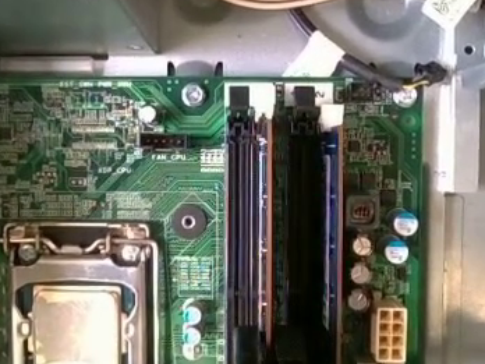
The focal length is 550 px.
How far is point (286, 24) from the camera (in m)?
0.20
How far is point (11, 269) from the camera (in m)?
0.19
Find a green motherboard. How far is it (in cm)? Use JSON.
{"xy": [7, 248], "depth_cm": 19.0}
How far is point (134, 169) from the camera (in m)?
0.19
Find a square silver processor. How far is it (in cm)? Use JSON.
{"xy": [75, 318], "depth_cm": 18.8}
